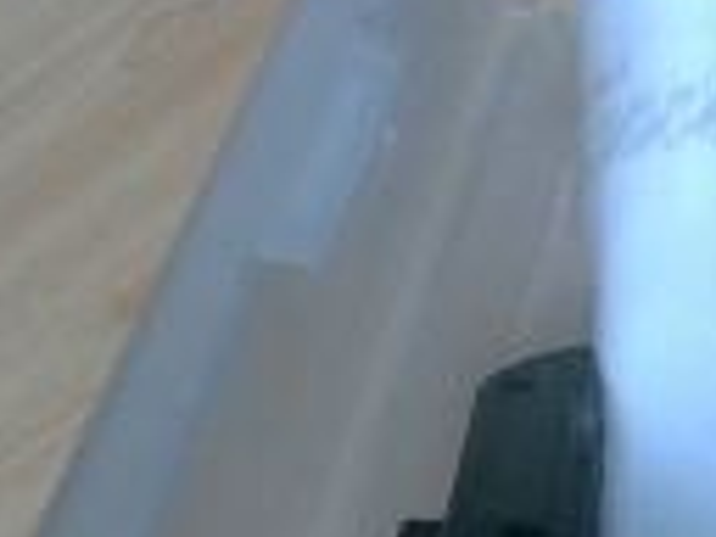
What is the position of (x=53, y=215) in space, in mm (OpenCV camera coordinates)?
(-52, -8, 232)

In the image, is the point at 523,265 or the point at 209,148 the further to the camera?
the point at 209,148

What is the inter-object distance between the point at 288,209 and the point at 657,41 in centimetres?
5.1

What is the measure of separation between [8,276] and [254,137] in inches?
5.92

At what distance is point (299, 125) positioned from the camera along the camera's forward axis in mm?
86

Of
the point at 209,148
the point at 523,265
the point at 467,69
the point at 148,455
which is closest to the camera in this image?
the point at 148,455

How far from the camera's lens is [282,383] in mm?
96

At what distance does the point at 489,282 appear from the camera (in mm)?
182

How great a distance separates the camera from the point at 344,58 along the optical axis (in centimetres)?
8.9

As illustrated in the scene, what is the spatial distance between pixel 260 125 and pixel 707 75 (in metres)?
0.047

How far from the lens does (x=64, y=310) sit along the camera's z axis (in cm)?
21.7

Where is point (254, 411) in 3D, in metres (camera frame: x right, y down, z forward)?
(-0.007, 0.010, 0.090)

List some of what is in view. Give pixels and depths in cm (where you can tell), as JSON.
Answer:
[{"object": "white tube", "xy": [702, 360], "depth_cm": 9.6}, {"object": "clear plastic case", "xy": [304, 310]}]

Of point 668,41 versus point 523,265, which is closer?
point 668,41

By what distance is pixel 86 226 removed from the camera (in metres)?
0.227

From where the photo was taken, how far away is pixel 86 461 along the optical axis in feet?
0.248

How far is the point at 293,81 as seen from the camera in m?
0.089
